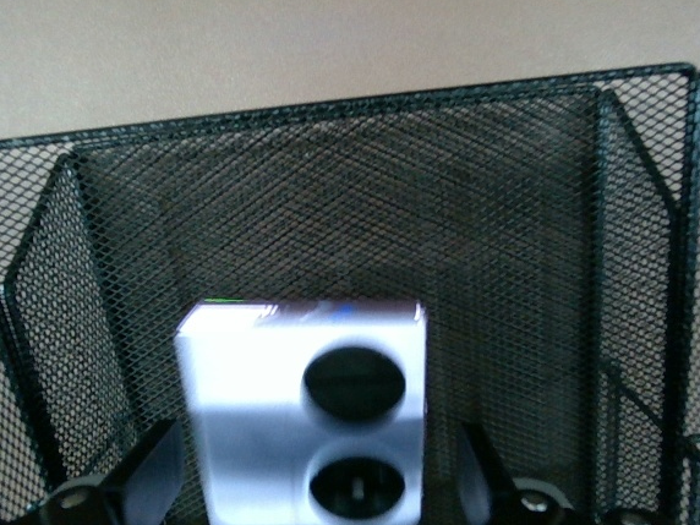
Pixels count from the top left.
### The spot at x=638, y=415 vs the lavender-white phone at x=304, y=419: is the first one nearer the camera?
nope

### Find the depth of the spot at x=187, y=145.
0.215 m

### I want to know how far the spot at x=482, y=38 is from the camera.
0.207 m

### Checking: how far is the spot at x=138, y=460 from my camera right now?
0.124 m

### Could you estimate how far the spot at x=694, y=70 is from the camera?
0.143 m

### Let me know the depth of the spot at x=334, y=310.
0.152 m

